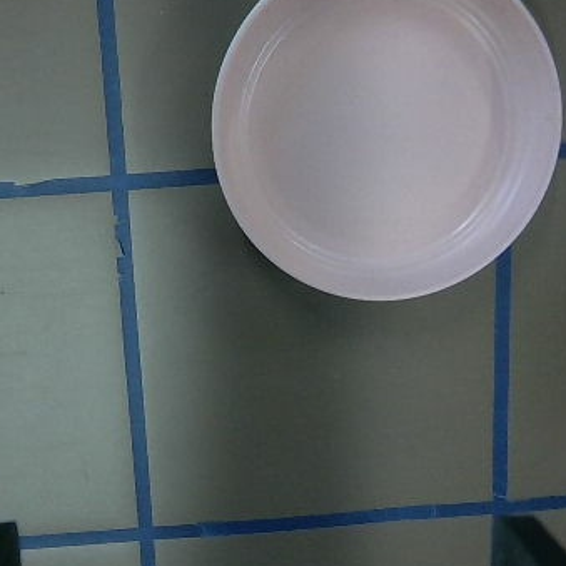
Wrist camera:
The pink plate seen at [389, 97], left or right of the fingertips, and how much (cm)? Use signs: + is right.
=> 10.4
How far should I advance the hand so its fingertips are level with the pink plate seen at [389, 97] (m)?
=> 0.323
